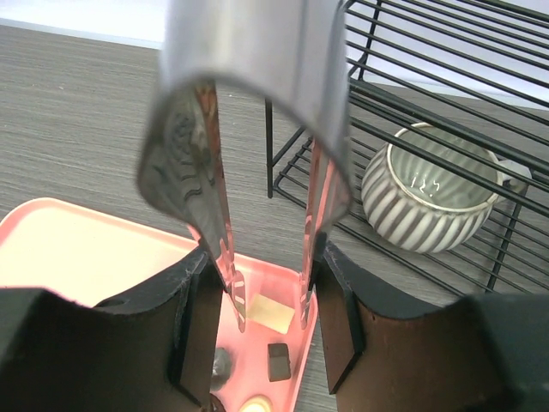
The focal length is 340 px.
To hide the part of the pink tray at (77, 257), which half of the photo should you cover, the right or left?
left
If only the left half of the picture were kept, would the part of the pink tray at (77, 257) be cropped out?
no
